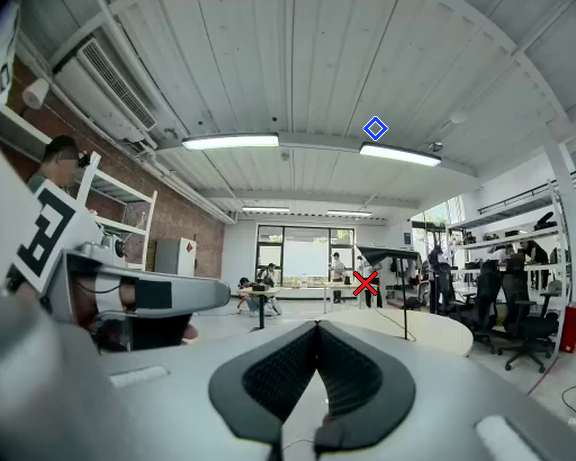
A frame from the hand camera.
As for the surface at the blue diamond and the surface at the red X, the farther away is the surface at the red X.
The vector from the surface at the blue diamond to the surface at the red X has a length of 2.54 m.
